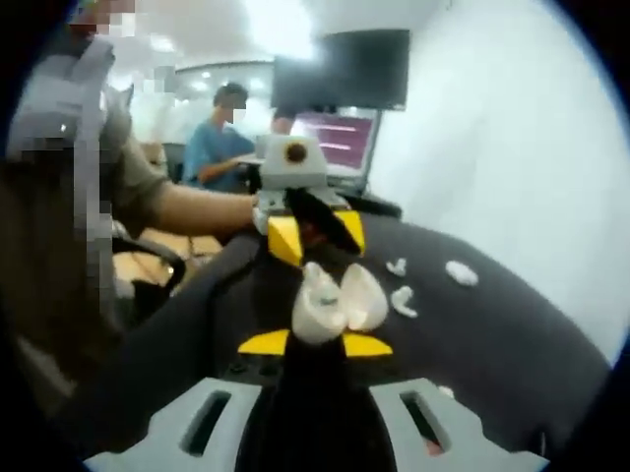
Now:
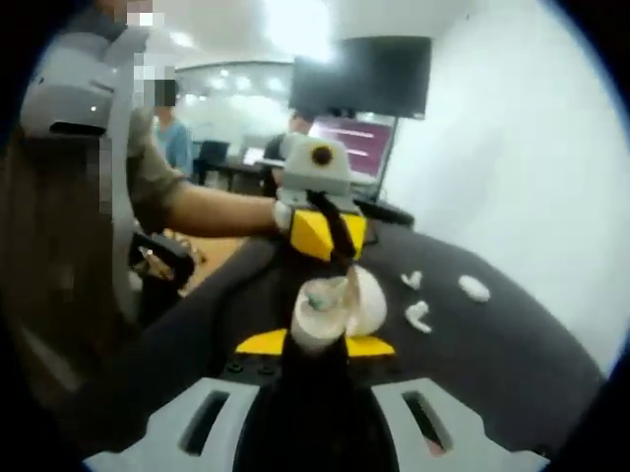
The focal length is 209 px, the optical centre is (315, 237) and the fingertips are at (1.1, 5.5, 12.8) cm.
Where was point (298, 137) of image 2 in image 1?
[272, 136]
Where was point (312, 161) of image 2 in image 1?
[286, 160]
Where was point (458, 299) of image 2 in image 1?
[445, 284]
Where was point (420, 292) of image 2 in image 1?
[405, 278]
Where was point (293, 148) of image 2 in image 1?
[269, 148]
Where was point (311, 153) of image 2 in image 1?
[285, 152]
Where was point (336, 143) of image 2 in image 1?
[314, 138]
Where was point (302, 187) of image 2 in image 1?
[283, 183]
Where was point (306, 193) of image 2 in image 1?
[286, 190]
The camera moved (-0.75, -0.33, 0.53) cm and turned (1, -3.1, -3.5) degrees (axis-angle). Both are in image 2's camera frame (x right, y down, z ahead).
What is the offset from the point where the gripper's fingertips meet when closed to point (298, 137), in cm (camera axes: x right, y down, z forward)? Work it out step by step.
Match in image 1: (272, 136)
Lens distortion: small
Without the rotation = (272, 136) rotated by (-1, 3.1, 3.5) degrees = (290, 139)
Shift in x = 290 - 298 = -8 px, too small to triangulate
Depth ≈ 22.0 cm
Right of the camera ≈ -2.0 cm
Down from the camera ≈ -11.5 cm
From the fingertips = (right, down, depth) - fingertips = (-2.0, -11.5, 22.0) - (1.1, 5.5, 12.8) = (-3.1, -17.0, 9.2) cm
If I closed now, would that point be between the fingertips? no
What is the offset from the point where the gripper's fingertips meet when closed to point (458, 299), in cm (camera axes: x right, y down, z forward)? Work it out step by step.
Match in image 1: (445, 284)
Lens distortion: too large to triangulate
Depth ≈ 23.0 cm
Right of the camera ≈ 19.6 cm
Down from the camera ≈ 8.6 cm
From the fingertips = (right, down, depth) - fingertips = (19.6, 8.6, 23.0) - (1.1, 5.5, 12.8) = (18.5, 3.1, 10.2) cm
If I closed now, would that point be between the fingertips? no
